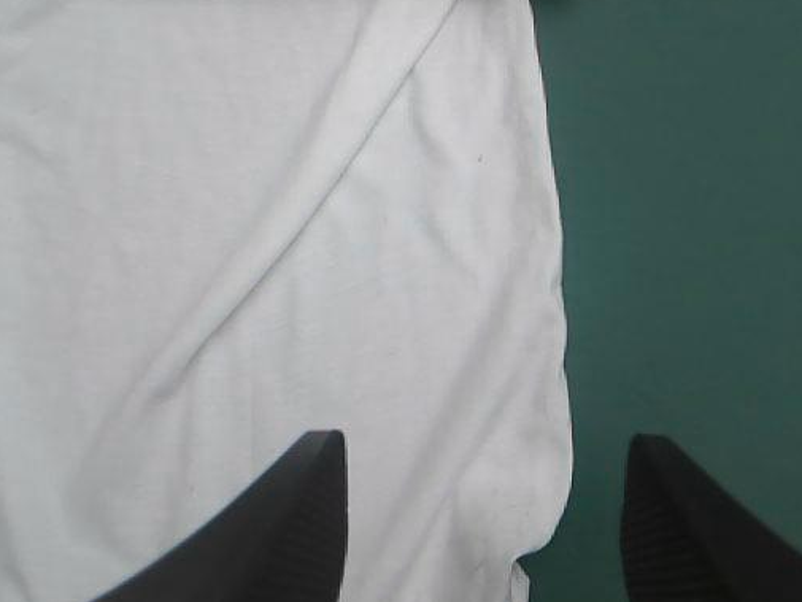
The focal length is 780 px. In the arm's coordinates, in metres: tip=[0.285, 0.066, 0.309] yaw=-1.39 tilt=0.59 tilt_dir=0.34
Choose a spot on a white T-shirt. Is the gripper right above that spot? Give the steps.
White T-shirt: pixel (264, 215)
Spot straight below the gripper: (527, 470)
Error right in the image ≈ -0.125 m
Error up in the image ≈ 0.115 m
Image right, in the arm's axes = (cos(yaw), sin(yaw)) = (cos(-1.39), sin(-1.39)) = (0.180, -0.984)
Image up, in the arm's axes = (-sin(yaw), cos(yaw)) = (0.984, 0.180)
Move = error right * image right + error up * image up = -0.125 * (0.180, -0.984) + 0.115 * (0.984, 0.180) = (0.091, 0.144) m
New position = tip + move = (0.285, 0.066) + (0.091, 0.144) = (0.376, 0.210) m
Distance to move = sqrt(0.091^2 + 0.144^2) = 0.170 m
Lined up (within 0.02 m)? 0.170 >= 0.02, so no
